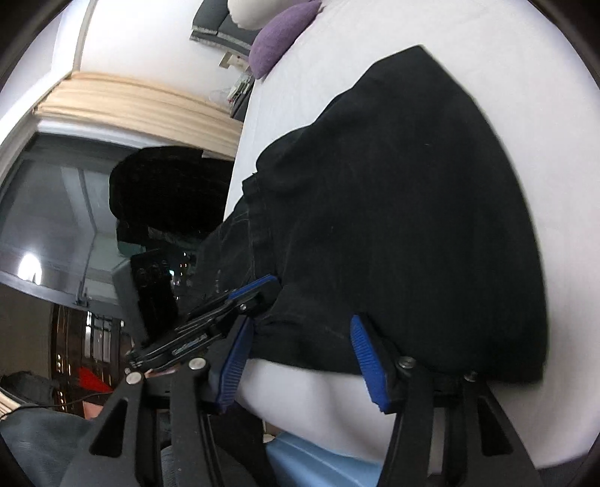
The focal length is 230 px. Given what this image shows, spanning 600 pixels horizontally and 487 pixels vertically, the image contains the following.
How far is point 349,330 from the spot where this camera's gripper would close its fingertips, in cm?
2.9

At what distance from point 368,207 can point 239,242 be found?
0.727 feet

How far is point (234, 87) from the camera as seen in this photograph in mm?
1578

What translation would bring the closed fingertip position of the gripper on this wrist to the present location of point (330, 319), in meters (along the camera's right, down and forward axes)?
(0.019, 0.006, 0.019)

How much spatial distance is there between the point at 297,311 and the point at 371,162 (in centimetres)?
11.9

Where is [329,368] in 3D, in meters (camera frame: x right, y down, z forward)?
(0.019, 0.072, 0.136)

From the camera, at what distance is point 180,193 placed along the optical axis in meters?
1.012

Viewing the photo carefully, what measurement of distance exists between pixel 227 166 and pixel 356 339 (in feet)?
4.377

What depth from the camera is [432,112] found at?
10.0 cm

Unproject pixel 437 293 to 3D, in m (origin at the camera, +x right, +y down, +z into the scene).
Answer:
(0.065, 0.018, 0.094)

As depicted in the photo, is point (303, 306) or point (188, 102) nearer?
point (303, 306)

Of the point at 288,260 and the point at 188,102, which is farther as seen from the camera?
the point at 188,102

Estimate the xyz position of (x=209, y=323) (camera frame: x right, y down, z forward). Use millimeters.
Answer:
(-76, 56, 178)

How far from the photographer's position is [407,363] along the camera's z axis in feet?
0.260

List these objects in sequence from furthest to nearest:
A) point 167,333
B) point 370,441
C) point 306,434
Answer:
1. point 167,333
2. point 306,434
3. point 370,441

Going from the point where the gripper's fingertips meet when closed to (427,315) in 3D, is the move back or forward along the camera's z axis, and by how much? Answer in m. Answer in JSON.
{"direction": "back", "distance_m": 0.033}

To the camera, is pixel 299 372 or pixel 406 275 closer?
pixel 406 275

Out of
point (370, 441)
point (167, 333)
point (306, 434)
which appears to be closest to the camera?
point (370, 441)

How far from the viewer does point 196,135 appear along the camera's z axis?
4.840ft

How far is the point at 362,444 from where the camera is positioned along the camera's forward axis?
0.321 ft

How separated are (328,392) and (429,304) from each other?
87 mm

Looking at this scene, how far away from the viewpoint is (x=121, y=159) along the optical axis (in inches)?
49.22

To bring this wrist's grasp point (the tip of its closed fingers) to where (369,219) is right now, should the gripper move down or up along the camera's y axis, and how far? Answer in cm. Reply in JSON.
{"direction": "up", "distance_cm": 5.9}

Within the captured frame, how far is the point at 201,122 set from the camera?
60.24 inches

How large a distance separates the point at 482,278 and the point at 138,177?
1279 mm

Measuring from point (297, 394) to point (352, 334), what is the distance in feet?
0.250

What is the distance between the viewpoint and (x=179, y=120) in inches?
55.65
